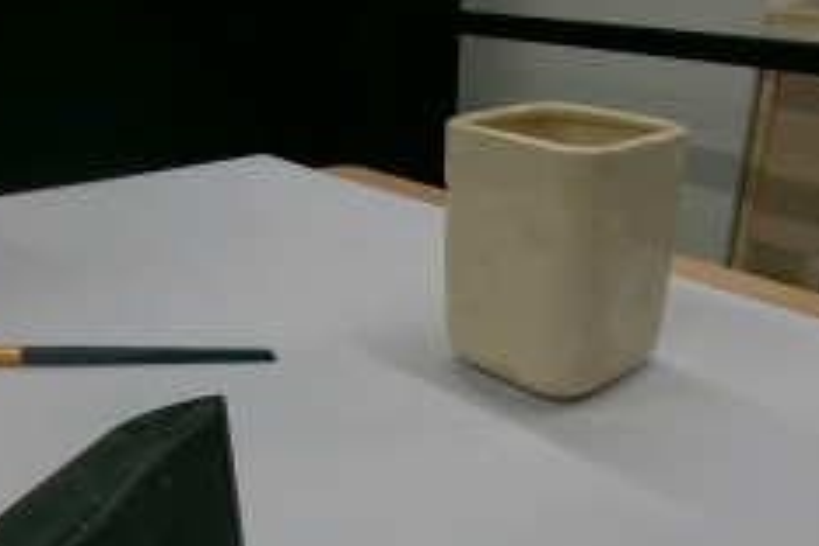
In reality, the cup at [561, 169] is 9.4 cm wide.
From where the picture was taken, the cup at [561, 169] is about 27.2 cm away.
